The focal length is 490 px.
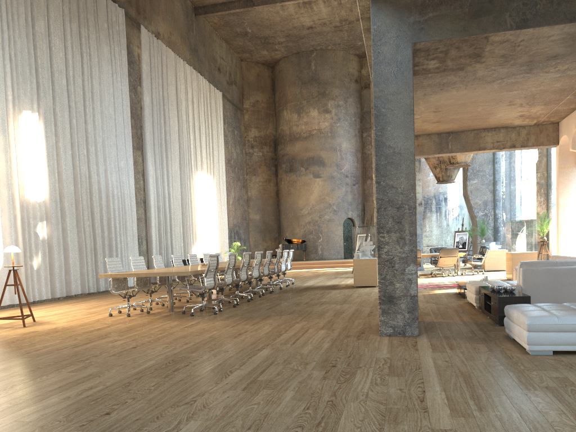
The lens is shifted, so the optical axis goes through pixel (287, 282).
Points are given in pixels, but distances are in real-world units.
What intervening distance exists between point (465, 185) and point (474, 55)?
14098 millimetres

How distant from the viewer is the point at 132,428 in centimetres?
304

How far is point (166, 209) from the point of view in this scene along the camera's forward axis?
701 inches

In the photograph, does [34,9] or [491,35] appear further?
[34,9]

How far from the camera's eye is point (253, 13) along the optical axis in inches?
868

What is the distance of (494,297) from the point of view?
630cm

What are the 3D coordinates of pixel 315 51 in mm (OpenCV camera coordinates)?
(1486, -12351, 26387)

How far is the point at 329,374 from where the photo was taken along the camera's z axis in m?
4.13

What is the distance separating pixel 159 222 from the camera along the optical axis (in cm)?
1736

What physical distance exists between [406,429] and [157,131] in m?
16.5

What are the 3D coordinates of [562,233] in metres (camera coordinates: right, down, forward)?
(6.81, -1.22, 12.28)

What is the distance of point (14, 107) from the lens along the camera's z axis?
10924 millimetres

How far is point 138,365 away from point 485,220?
16.8 meters

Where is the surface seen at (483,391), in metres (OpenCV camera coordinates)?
(1.39, 0.77, 3.50)

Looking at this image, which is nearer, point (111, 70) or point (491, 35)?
point (491, 35)

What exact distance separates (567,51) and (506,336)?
3.48m

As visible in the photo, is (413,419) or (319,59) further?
(319,59)

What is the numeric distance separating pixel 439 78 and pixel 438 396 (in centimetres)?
675

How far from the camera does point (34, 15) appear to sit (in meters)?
11.6

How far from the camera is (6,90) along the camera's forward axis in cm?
1075

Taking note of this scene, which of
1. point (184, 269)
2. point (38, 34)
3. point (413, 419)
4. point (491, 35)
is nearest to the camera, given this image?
point (413, 419)

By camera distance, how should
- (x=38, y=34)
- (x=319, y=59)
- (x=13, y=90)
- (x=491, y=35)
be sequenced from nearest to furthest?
(x=491, y=35), (x=13, y=90), (x=38, y=34), (x=319, y=59)

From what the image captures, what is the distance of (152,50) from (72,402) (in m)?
16.5
